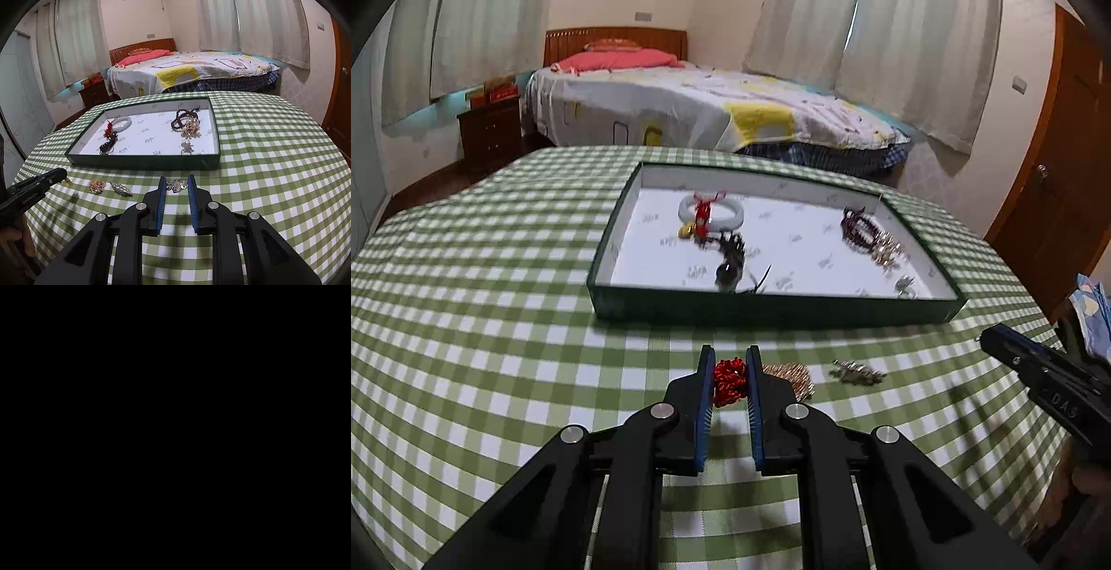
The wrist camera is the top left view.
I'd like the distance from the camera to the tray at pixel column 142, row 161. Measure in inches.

roughly 7.9 inches

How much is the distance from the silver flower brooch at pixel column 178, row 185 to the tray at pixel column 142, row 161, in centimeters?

roughly 8.7 centimeters

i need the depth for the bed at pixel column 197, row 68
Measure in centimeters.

roughly 60.5 centimeters

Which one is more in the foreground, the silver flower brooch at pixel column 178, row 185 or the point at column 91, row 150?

the silver flower brooch at pixel column 178, row 185

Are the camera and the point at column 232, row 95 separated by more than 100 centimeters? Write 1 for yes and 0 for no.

0

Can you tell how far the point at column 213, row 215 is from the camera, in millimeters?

roughly 72 millimeters

